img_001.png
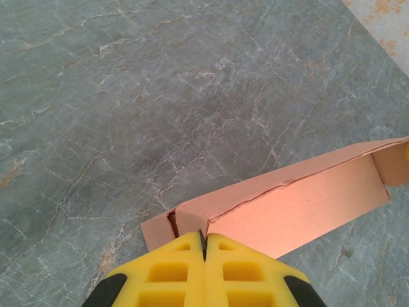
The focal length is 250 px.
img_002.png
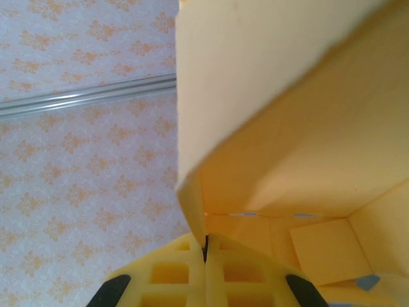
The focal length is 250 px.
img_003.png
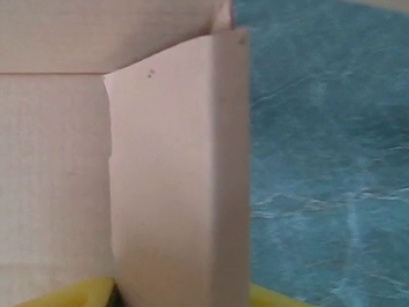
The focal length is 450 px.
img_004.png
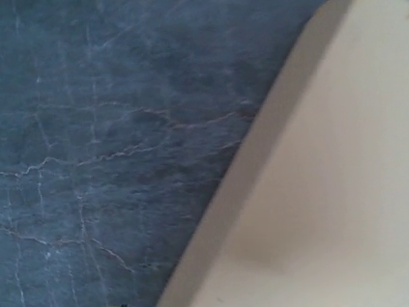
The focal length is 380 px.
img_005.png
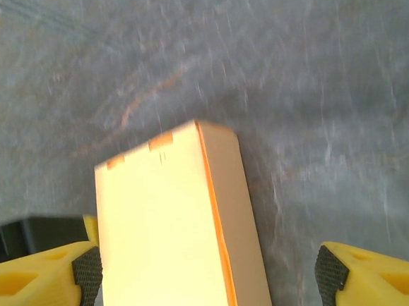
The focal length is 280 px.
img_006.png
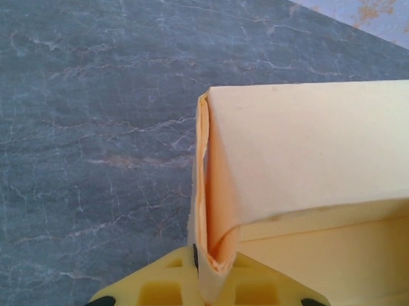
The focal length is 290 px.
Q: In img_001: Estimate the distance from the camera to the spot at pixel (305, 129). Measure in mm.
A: ~315 mm.
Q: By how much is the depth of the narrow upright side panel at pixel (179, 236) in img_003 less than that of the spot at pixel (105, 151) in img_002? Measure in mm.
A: 610 mm.
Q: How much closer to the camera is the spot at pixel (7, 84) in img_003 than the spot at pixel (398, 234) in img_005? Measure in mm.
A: 26 mm.
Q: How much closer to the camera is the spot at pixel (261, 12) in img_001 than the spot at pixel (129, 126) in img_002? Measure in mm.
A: 304 mm.
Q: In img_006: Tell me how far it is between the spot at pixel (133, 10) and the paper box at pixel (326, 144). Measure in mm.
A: ~290 mm.
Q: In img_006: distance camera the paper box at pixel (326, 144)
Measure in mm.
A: ~77 mm.
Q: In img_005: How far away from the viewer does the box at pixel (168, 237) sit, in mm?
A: ~153 mm.
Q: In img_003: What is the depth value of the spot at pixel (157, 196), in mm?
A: ~69 mm.
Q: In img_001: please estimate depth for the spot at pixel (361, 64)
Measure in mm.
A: ~417 mm.
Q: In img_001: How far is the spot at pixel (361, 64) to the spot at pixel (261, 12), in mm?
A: ~192 mm.
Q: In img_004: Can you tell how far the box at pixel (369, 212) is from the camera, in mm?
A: ~113 mm.
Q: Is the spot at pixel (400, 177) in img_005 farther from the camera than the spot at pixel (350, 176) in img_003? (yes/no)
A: No.
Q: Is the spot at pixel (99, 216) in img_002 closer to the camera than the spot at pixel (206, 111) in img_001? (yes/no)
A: No.
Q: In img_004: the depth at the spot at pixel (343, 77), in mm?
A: ~112 mm.
